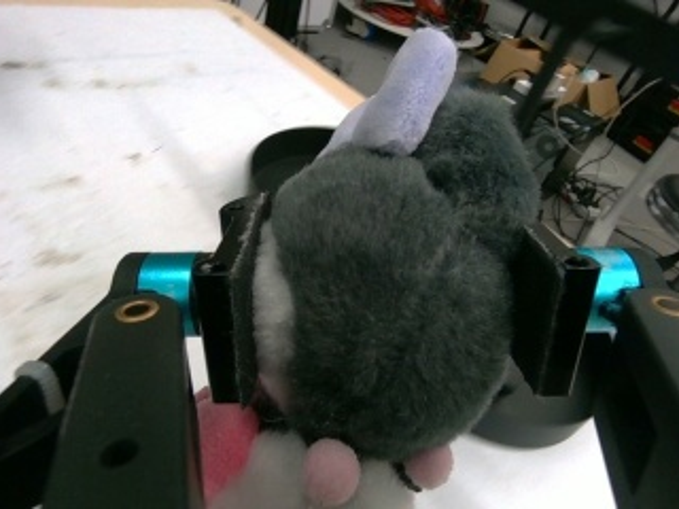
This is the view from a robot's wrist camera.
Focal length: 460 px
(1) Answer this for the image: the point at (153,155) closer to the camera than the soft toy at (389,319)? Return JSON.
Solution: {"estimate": false}
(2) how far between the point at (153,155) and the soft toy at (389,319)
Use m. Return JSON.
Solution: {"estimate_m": 0.324}
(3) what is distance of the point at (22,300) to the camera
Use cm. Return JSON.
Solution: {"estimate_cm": 24.0}
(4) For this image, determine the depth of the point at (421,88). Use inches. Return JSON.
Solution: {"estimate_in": 3.9}
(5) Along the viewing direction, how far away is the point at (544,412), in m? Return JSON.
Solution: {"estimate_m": 0.252}
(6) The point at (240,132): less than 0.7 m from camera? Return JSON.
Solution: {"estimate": true}
